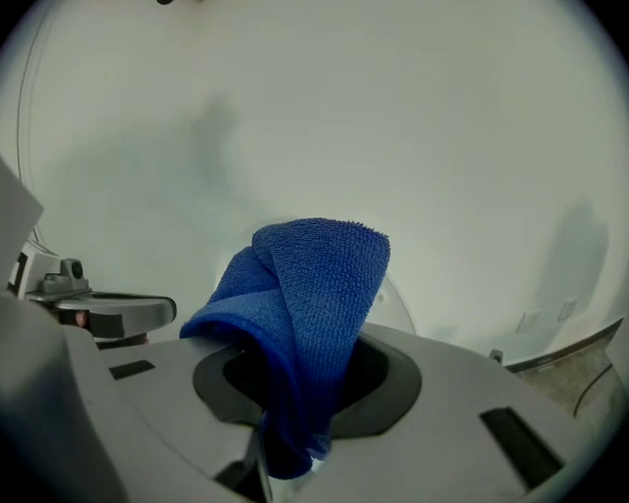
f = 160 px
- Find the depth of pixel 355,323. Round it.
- 7 centimeters
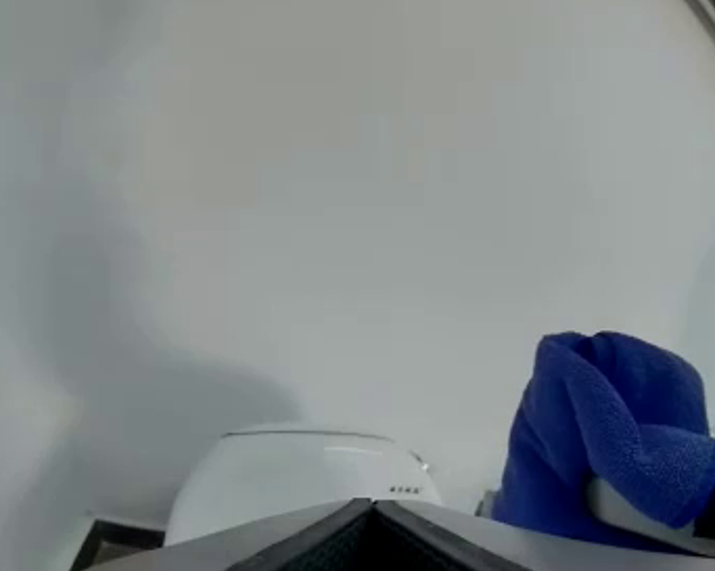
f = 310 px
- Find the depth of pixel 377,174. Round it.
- 63 centimeters
